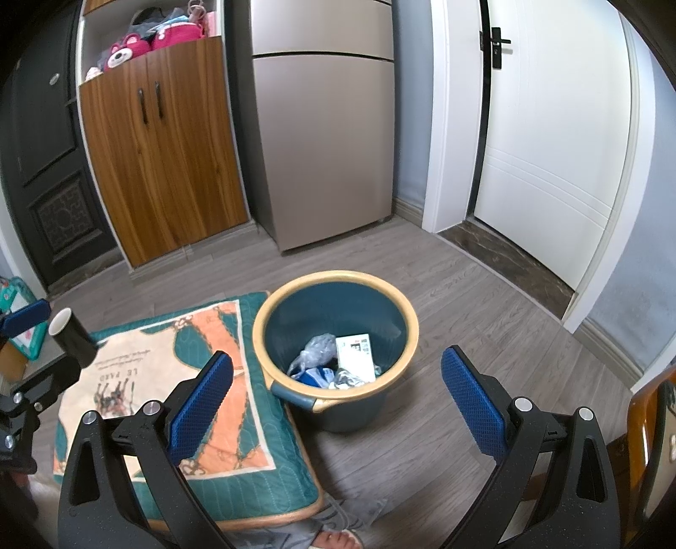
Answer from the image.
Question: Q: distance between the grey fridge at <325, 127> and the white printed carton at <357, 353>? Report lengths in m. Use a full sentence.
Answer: The segment joining the grey fridge at <325, 127> and the white printed carton at <357, 353> has a length of 0.743 m.

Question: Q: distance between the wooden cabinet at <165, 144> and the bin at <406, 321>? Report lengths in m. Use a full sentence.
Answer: The segment joining the wooden cabinet at <165, 144> and the bin at <406, 321> has a length of 0.999 m.

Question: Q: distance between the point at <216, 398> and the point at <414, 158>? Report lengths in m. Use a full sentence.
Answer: The segment joining the point at <216, 398> and the point at <414, 158> has a length of 1.175 m.

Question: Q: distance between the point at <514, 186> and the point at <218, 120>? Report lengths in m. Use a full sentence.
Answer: The segment joining the point at <514, 186> and the point at <218, 120> has a length of 1.307 m.

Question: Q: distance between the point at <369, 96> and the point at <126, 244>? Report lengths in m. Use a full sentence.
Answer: The segment joining the point at <369, 96> and the point at <126, 244> has a length of 1.149 m.

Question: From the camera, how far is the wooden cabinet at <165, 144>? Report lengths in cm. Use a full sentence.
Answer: The wooden cabinet at <165, 144> is at a depth of 71.6 cm.

